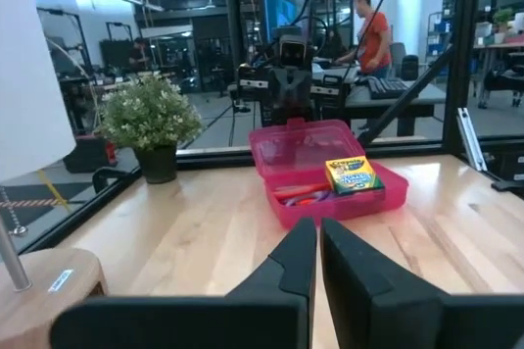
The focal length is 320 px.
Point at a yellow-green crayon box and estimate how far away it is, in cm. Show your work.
Position in the image: (351, 174)
Opposite edges: (328, 179), (373, 171)
Apparent size = sqrt((373 - 328)^2 + (179 - 171)^2) = 46 px
Actual size: about 7.5 cm
Depth = focal length * actual size / apparent size = 320 * 7.5 / 46 = 52.2 cm
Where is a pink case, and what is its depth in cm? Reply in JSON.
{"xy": [294, 146], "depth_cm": 64.9}
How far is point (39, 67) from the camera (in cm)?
25.3
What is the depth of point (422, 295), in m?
0.057
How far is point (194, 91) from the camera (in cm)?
467.0
